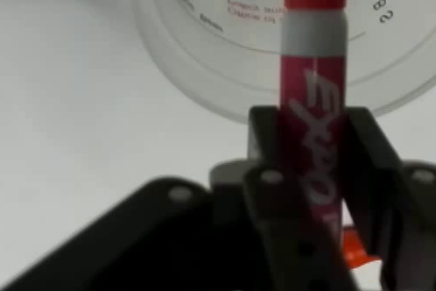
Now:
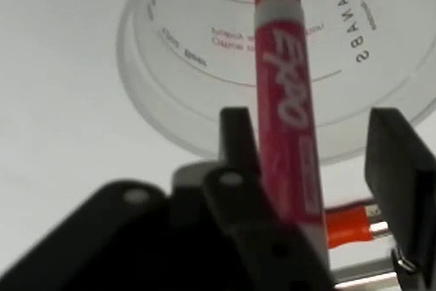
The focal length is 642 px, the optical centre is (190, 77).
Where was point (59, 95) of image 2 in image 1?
[68, 99]
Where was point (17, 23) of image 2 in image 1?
[26, 20]
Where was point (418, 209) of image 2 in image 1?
on the gripper
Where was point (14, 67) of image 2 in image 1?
[23, 69]
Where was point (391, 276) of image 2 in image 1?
out of view
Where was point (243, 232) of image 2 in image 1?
on the gripper
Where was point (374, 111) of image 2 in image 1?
moved
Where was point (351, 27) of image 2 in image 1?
out of view
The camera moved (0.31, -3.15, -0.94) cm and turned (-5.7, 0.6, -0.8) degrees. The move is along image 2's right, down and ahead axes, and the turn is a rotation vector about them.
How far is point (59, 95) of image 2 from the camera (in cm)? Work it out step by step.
Match in image 1: (68, 99)
Lens distortion: small
With the camera's turn undone = (68, 99) rotated by (5.7, -0.6, 0.8) degrees = (61, 33)
Disparity in y = 33 - 95 = -62 px
Pixels from centre = 33 - 77 = -44 px
Depth = (focal length * move down - pixels from centre * move ahead) / disparity = (642 * (-3.15) - (-44) * (-0.94)) / (-62) = (-2022.3 - 41.36) / (-62) = -2063.66 / (-62) = 33.3 cm
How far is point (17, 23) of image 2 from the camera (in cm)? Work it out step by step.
Match in image 1: (26, 20)
Lens distortion: small
With the camera's turn undone = (26, 20) rotated by (5.7, -0.6, 0.8) degrees = (18, -48)
Disparity in y = -48 - 23 = -71 px
Pixels from centre = -48 - 77 = -125 px
Depth = (focal length * move down - pixels from centre * move ahead) / disparity = (642 * (-3.15) - (-125) * (-0.94)) / (-71) = (-2022.3 - 117.5) / (-71) = -2139.8 / (-71) = 30.1 cm
